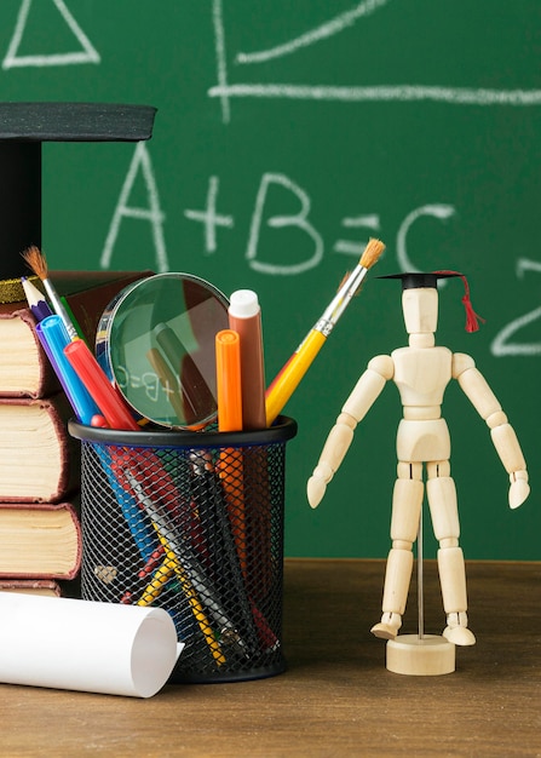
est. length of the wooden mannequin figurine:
6.9 in
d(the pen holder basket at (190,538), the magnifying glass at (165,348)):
3.7 in
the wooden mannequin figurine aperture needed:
3.7 in
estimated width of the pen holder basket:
4.2 in
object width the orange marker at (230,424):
0.4 in
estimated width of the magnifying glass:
2.9 in
